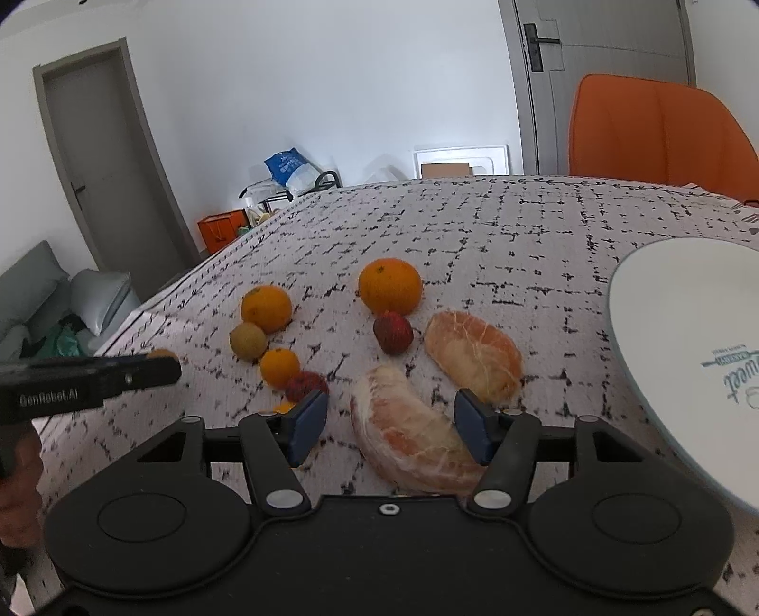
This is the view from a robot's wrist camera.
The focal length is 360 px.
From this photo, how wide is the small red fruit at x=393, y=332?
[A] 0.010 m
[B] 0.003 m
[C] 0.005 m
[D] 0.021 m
D
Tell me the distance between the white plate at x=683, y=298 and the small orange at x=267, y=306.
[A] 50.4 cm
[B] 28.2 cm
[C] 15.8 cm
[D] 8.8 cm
B
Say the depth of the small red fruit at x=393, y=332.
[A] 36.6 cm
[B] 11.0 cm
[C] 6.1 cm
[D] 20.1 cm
D
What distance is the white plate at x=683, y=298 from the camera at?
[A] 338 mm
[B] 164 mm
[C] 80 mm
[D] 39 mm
B
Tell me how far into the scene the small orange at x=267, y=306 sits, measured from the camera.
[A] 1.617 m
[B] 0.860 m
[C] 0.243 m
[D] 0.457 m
C
